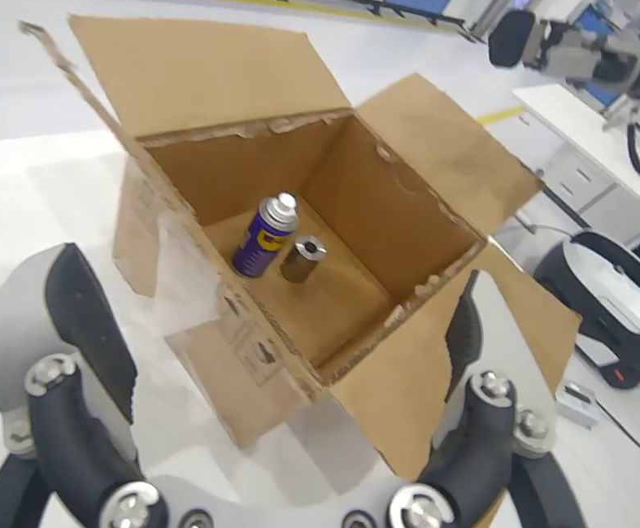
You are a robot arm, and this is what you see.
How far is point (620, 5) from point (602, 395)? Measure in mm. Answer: ~7190 mm
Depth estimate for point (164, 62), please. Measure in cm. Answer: The camera is 32.6 cm from point (164, 62).
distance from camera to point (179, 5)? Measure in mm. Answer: The depth is 2084 mm.
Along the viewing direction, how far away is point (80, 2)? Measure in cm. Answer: I'd estimate 166.3 cm.
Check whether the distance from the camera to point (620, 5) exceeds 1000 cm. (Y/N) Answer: N
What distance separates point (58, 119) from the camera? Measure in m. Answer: I'd estimate 1.207 m.
